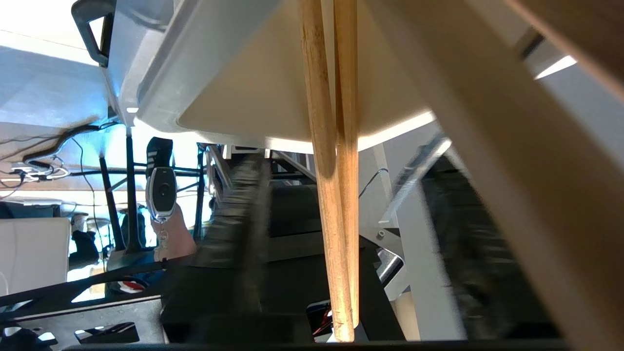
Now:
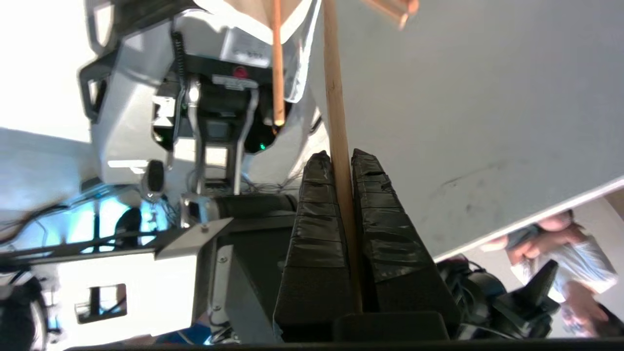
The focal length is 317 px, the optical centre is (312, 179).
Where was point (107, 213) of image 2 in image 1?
[137, 136]
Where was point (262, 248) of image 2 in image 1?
[288, 293]
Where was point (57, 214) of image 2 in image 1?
[90, 132]
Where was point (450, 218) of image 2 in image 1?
out of view
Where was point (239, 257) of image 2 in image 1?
[260, 306]
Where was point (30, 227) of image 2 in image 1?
[67, 142]
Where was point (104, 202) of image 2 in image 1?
[134, 125]
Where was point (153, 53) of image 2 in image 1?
out of view
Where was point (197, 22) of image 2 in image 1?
out of view
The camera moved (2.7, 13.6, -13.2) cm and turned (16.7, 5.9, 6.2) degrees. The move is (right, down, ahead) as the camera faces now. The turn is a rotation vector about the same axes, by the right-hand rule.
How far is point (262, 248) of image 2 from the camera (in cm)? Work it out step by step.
In image 1: (288, 293)
Lens distortion: small
Corrected for the turn = (288, 293) rotated by (-16.7, -5.9, -6.2) degrees = (268, 420)
Disparity in y = 420 - 248 = 172 px
Pixels from centre = 420 - 179 = 241 px
Depth = (focal length * move down - pixels from centre * move ahead) / disparity = (317 * 13.6 - 241 * (-13.2)) / 172 = (4311.2 - (-3181.2)) / 172 = 7492.4 / 172 = 43.6 cm
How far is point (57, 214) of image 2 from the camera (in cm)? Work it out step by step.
In image 1: (90, 132)
Lens distortion: small
Corrected for the turn = (90, 132) rotated by (-16.7, -5.9, -6.2) degrees = (35, 254)
Disparity in y = 254 - 214 = 40 px
Pixels from centre = 254 - 179 = 75 px
Depth = (focal length * move down - pixels from centre * move ahead) / disparity = (317 * 13.6 - 75 * (-13.2)) / 40 = (4311.2 - (-990)) / 40 = 5301.2 / 40 = 132.5 cm
